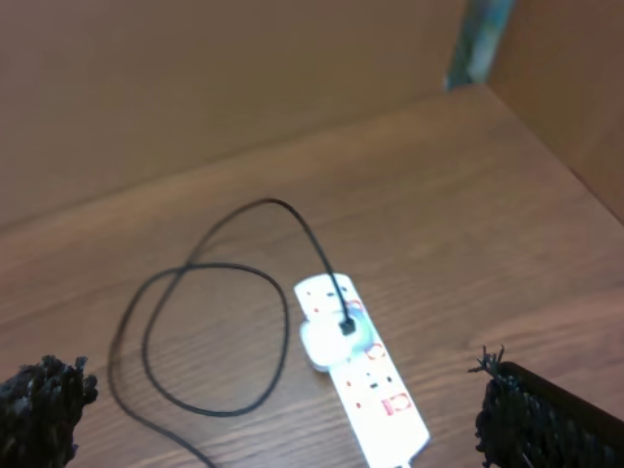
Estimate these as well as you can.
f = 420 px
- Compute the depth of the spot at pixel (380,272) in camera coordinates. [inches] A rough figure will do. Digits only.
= 21
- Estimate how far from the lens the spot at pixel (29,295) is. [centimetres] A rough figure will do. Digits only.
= 53
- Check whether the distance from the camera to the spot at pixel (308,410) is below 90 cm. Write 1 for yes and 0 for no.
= 1
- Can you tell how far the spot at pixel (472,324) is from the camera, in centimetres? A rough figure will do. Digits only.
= 48
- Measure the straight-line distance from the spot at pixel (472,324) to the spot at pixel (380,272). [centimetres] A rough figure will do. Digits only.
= 12
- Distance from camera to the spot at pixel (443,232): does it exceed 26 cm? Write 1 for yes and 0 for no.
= 1
